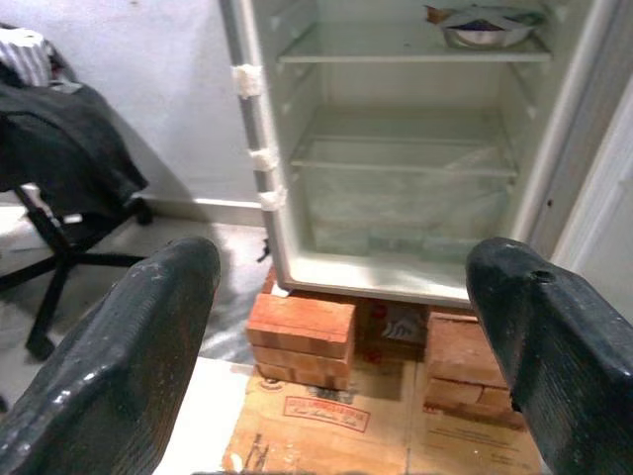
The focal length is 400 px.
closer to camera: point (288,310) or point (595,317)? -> It looks like point (595,317) is nearer.
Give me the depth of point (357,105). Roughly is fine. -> Point (357,105) sits about 34 in away.
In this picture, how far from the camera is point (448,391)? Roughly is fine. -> Roughly 29 in from the viewpoint.
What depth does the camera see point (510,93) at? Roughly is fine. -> 27 in, roughly.
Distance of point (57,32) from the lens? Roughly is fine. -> The camera is 39 in from point (57,32).
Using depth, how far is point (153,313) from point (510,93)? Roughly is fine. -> About 30 in apart.
